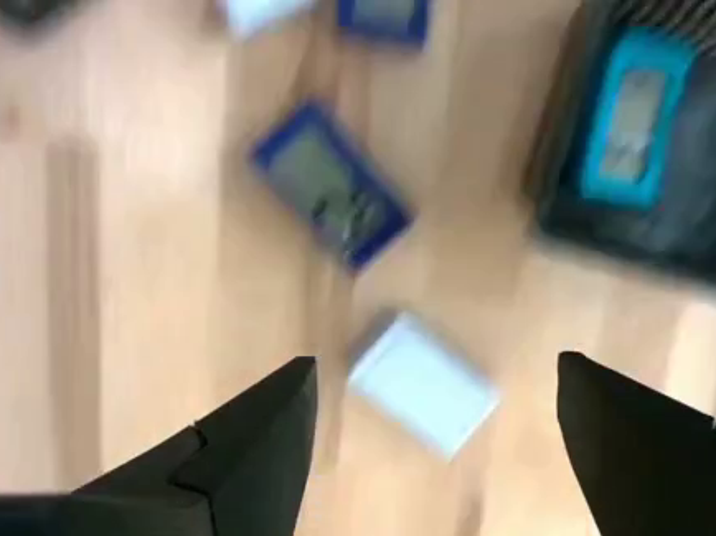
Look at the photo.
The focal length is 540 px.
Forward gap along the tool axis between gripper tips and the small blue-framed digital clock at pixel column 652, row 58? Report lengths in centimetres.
14.1
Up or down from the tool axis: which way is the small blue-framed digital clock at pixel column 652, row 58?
up
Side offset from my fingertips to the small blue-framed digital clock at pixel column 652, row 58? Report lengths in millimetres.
92 right
